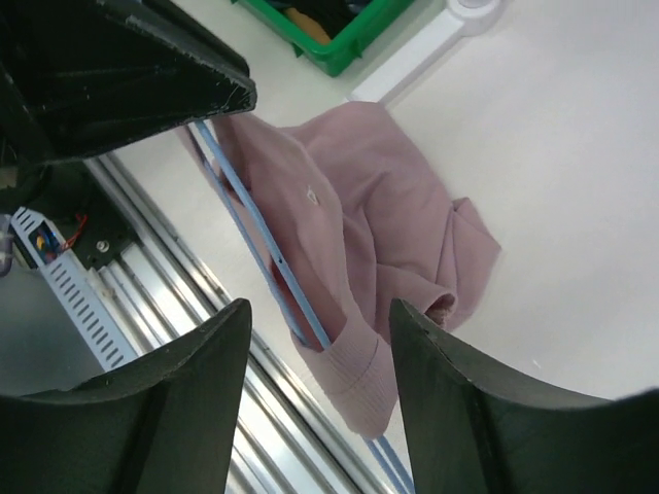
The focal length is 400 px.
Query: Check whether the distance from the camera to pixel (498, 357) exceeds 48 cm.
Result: No
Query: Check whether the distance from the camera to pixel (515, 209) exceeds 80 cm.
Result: No
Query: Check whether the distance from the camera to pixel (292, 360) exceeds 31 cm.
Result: Yes
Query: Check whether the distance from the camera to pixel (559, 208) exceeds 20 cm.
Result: Yes
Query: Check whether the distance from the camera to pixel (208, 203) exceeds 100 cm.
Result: No
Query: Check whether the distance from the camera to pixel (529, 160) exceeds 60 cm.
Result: No
